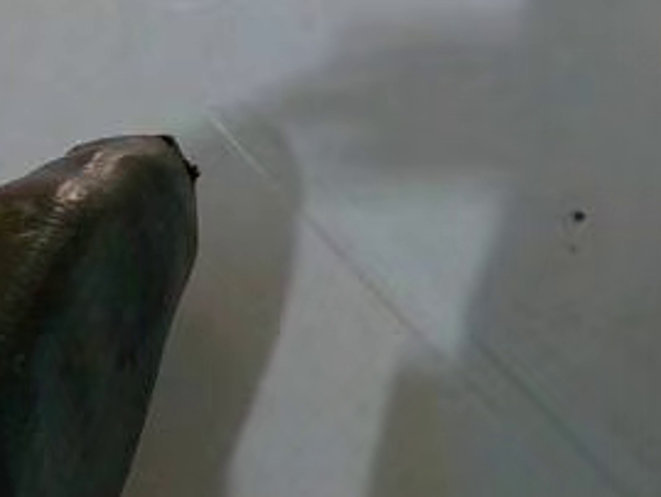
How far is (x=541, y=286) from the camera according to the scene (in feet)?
0.390

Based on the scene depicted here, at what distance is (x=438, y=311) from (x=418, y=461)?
19 mm

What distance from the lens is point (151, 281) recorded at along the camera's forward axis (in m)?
0.093

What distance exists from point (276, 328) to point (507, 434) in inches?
1.14

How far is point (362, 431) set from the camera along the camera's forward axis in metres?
0.109

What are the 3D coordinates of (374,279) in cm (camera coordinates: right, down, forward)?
(0.6, 0.3, 12.1)

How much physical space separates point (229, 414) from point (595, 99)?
0.067 meters

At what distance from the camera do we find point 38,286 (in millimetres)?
73

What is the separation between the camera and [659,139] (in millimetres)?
132

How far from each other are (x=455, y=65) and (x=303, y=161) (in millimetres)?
28

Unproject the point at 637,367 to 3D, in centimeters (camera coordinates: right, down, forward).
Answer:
(3.4, 1.3, 11.1)

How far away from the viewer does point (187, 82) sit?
0.145 metres

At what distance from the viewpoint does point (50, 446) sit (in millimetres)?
74

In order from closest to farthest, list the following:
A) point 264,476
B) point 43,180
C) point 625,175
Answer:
point 43,180 → point 264,476 → point 625,175

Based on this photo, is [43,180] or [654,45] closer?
[43,180]

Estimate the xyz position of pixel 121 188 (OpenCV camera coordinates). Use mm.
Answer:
(-17, -5, 88)

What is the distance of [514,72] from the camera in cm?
14.2

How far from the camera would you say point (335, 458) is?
10.7 cm

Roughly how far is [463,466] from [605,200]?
0.135 ft

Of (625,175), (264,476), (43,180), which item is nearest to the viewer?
(43,180)

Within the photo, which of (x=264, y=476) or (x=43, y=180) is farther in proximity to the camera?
(x=264, y=476)
